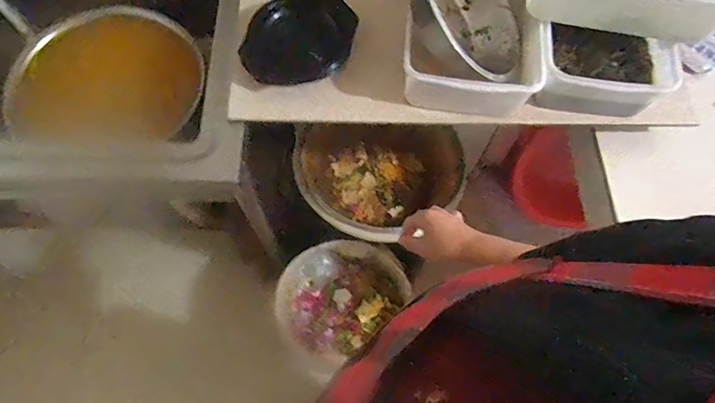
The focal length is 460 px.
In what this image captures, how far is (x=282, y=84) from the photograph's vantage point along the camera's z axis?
2.534 ft

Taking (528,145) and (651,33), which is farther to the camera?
(528,145)

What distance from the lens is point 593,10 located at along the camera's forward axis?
68.3cm

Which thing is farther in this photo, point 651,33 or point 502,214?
point 502,214

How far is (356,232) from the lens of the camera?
3.418 ft

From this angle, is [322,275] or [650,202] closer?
[650,202]

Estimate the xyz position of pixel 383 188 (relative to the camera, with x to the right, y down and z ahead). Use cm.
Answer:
(6.5, -3.4, 117.7)

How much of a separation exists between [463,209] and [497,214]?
4.54 inches

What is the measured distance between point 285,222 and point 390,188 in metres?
0.308

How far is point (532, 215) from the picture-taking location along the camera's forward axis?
1.521 meters

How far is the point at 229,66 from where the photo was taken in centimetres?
77.1

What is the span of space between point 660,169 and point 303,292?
856 mm

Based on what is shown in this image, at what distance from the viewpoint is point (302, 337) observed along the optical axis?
3.883ft

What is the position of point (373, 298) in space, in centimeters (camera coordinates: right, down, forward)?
(4.3, 26.6, 125.6)

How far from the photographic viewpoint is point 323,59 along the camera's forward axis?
0.799 metres

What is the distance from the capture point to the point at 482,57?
839 millimetres

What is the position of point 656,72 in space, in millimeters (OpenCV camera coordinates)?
(496, -214, 757)

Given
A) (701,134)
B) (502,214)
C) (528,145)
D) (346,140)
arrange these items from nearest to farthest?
1. (701,134)
2. (346,140)
3. (528,145)
4. (502,214)

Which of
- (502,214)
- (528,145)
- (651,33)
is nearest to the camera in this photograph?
(651,33)

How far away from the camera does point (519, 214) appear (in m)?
1.551

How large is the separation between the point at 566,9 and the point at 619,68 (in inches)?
6.36

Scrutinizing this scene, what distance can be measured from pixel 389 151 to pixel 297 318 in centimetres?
49.7

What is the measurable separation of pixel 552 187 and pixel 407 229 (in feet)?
2.874
